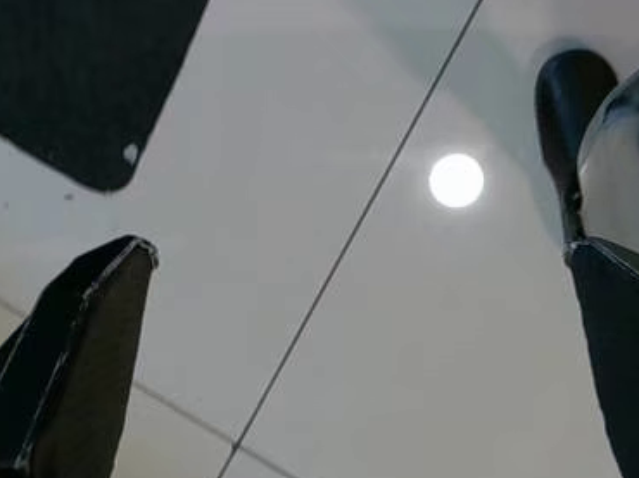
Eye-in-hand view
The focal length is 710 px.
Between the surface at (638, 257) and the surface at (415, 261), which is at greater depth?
The surface at (415, 261).
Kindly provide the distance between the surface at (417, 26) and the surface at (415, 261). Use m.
0.214 meters.
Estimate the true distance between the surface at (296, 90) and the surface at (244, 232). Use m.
0.147 meters.
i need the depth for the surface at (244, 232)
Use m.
0.678 meters.
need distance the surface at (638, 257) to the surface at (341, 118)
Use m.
0.541 meters.
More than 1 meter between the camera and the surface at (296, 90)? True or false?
False.
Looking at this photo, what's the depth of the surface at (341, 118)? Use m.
0.628 meters.
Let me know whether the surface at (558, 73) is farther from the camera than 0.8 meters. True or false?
False.
